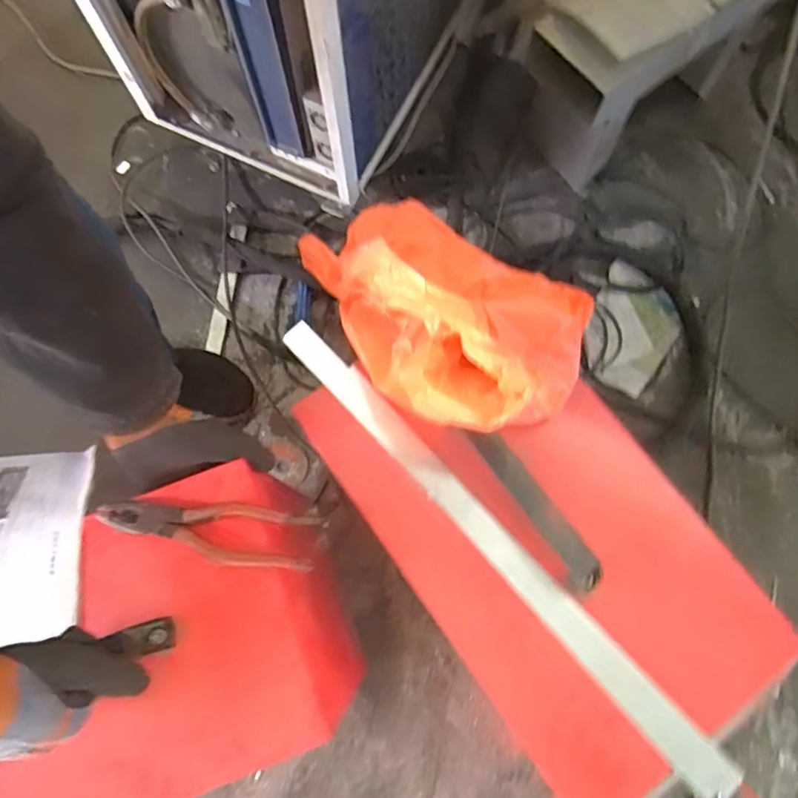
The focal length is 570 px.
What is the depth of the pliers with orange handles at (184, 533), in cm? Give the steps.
Opposite edges: (93, 510), (323, 525)
True span ≈ 20.5 cm
Apparent span = √((323 − 93)² + (525 − 510)²) = 230 px
Distance from the camera = focal length × true span ÷ apparent span = 570 × 20.5 ÷ 230 = 50.8 cm
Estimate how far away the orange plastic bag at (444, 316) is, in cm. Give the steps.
Opposite edges: (297, 245), (572, 393)
True span ≈ 27.5 cm
Apparent span = √((572 − 297)² + (393 − 245)²) = 312 px
Distance from the camera = focal length × true span ÷ apparent span = 570 × 27.5 ÷ 312 = 50.2 cm
